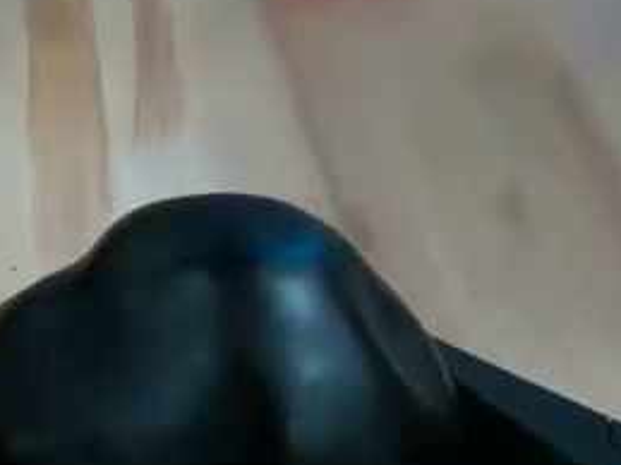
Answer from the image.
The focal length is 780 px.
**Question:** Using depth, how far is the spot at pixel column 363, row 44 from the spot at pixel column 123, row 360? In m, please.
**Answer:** 0.362m.

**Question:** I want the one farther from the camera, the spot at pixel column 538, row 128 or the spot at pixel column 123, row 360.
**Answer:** The spot at pixel column 538, row 128.

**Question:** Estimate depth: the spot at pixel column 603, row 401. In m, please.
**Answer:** 0.312m.

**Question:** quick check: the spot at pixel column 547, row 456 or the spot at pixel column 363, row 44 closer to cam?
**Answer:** The spot at pixel column 547, row 456.

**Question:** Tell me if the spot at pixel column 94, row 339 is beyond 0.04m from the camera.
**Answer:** Yes.

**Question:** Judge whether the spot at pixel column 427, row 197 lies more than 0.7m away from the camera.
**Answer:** No.

